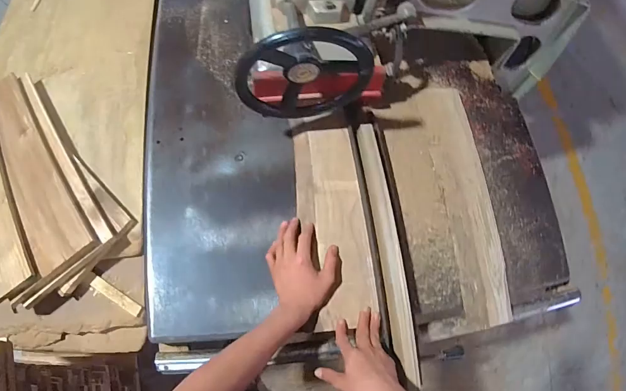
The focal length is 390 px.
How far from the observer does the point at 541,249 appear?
760 millimetres

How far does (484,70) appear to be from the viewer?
3.032ft

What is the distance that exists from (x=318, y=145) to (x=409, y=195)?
8.19 inches

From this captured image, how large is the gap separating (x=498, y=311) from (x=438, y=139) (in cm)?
37.5

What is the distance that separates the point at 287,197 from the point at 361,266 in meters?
0.188

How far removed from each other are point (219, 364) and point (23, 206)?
19.29 inches

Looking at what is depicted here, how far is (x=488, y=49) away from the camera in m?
0.936

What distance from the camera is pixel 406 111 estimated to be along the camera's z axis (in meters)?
0.826

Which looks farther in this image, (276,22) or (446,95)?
(446,95)

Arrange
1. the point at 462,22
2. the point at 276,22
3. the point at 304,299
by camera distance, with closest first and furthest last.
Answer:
the point at 304,299
the point at 276,22
the point at 462,22

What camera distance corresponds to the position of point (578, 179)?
194.7cm

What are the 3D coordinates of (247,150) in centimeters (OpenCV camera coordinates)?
(-12.7, -8.8, 75.0)

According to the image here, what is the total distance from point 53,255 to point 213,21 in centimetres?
65.9

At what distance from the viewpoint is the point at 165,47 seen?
0.841m

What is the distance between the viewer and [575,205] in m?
1.922

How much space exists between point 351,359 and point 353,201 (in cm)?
28.6

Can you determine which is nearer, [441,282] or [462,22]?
[441,282]

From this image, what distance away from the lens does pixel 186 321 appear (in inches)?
24.64

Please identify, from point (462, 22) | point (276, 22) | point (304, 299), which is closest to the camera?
point (304, 299)

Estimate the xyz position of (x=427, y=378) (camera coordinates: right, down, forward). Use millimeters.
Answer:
(489, 749, 1436)

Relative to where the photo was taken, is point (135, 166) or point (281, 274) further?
point (135, 166)

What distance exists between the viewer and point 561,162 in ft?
6.553

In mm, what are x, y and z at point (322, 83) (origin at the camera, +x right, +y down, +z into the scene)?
(22, -219, 741)
